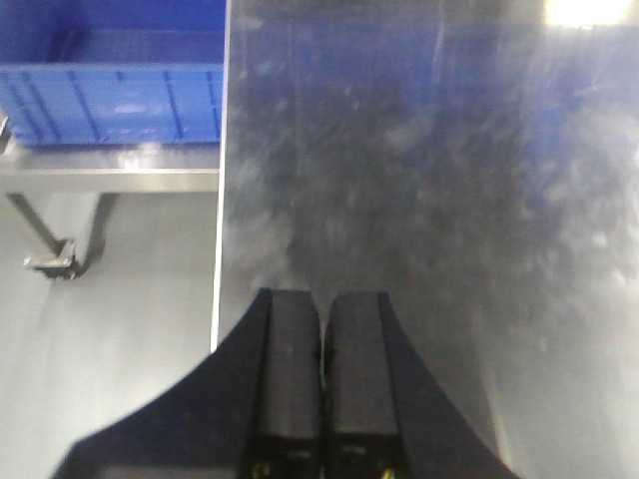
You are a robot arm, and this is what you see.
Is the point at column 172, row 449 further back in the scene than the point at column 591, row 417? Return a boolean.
false
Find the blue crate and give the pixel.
column 110, row 99
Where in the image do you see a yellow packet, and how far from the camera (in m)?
I can't answer that: there isn't a yellow packet in the photo.
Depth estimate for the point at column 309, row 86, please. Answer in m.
0.346 m
